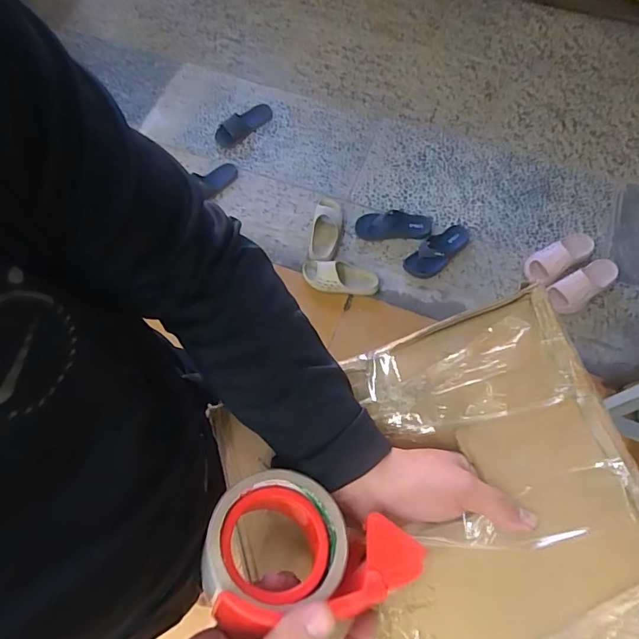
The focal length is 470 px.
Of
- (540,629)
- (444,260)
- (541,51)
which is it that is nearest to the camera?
(540,629)

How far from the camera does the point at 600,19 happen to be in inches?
75.20

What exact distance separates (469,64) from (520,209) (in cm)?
64.2

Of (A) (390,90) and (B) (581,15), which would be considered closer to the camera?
(A) (390,90)

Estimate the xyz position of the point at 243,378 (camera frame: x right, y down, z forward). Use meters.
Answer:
(-0.055, 0.043, 0.337)

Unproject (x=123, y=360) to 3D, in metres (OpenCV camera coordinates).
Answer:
(-0.119, 0.025, 0.283)

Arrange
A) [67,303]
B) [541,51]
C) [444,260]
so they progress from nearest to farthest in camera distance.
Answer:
[67,303]
[444,260]
[541,51]

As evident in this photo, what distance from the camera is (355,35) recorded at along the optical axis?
1722 mm

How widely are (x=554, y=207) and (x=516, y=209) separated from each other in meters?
0.132

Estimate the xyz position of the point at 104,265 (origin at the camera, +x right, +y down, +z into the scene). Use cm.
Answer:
(-11.4, -2.9, 24.7)

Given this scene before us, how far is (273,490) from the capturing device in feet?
1.073

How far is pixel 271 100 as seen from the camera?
5.329 ft

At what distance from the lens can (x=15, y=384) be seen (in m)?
0.205

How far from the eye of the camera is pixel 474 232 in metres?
1.510

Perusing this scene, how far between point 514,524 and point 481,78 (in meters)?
1.798

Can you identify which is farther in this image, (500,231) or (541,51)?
(541,51)

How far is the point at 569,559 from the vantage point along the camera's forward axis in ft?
1.067

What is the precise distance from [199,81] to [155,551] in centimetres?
168.3

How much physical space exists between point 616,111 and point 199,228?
2.008 m

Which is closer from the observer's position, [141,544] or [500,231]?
[141,544]

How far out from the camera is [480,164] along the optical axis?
161.0cm

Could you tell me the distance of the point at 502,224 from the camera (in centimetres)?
151.8

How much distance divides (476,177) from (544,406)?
139.3cm
